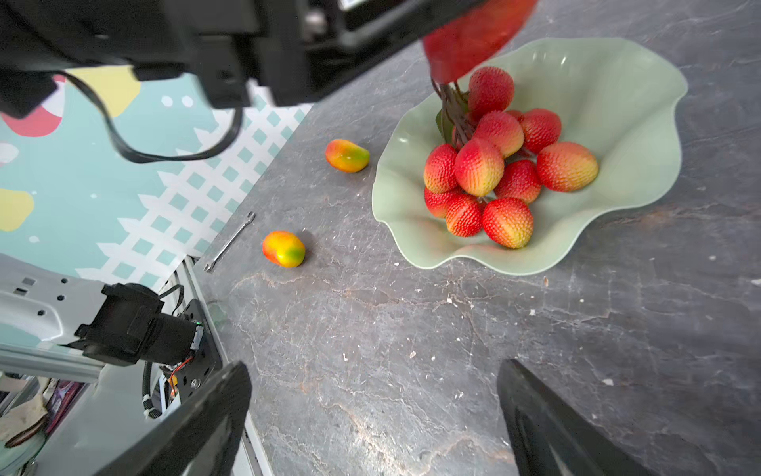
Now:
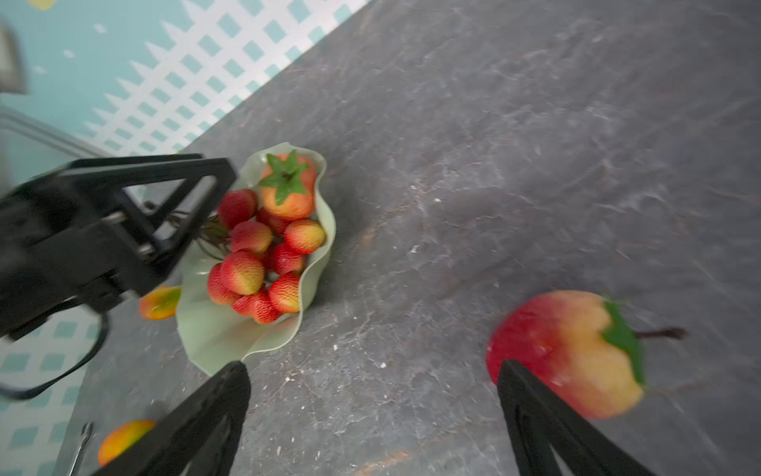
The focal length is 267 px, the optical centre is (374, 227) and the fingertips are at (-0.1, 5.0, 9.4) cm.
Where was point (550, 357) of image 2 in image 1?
out of view
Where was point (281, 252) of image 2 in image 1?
[521, 170]
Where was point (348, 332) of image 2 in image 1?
[561, 309]
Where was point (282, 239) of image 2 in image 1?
[529, 156]
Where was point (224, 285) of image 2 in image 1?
[454, 168]
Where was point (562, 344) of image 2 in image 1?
out of view
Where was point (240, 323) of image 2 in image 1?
[424, 217]
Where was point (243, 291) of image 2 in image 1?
[474, 187]
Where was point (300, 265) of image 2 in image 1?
[533, 198]
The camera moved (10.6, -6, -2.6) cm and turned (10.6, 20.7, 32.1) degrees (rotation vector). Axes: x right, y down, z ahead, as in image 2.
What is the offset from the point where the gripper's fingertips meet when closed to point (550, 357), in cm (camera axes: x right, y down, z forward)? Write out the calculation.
Match in image 1: out of view, so can't triangulate
Depth ≈ 13.0 cm
Right of the camera ≈ 8.6 cm
Down from the camera ≈ 6.0 cm
From the fingertips = (right, down, depth) - fingertips = (8.6, 6.0, 13.0) - (-0.1, 5.0, 9.4) = (8.7, 1.0, 3.6) cm
Between the fingers? no
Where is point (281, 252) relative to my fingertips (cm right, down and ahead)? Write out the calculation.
Match in image 1: (521, 170)
Lens distortion: small
Without the rotation = (521, 170) rotated by (-10.6, -20.7, -32.1) degrees = (382, 186)
Parallax in x = 382 - 281 = 101 px
Pixels from centre = 382 - 374 = 8 px
Depth = (focal length × move right - pixels from centre × move ahead) / parallax = (267 × 10.6 - 8 × (-2.6)) / 101 = (2830.2 - (-20.8)) / 101 = 2851 / 101 = 28.2 cm
Right of the camera ≈ -9.8 cm
Down from the camera ≈ 2.4 cm
From the fingertips = (right, down, depth) - fingertips = (-9.8, 2.4, 28.2) - (-0.1, 5.0, 9.4) = (-9.7, -2.6, 18.8) cm
Between the fingers? no
